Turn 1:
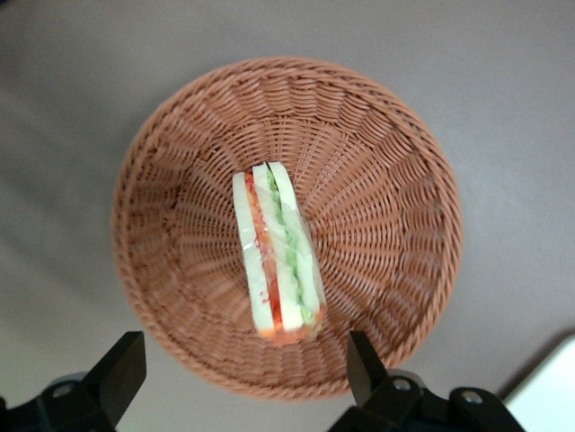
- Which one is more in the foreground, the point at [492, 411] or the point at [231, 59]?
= point at [492, 411]
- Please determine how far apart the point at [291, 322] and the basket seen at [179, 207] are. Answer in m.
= 0.172
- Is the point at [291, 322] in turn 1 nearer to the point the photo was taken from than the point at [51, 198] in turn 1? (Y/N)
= Y.
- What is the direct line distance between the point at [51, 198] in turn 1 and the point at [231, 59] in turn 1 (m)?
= 0.231
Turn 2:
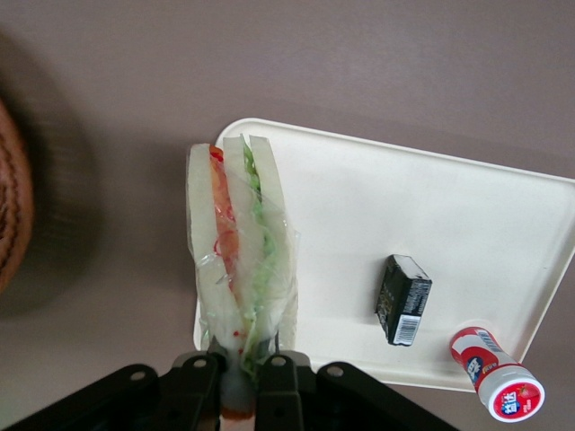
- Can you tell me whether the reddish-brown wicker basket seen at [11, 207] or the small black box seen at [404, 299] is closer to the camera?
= reddish-brown wicker basket
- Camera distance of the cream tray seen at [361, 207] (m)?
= 0.346
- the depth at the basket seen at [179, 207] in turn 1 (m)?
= 0.330
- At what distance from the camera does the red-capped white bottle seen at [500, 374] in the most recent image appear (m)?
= 0.335
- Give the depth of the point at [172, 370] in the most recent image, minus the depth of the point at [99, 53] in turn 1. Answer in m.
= -0.205
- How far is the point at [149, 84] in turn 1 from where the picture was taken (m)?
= 0.322
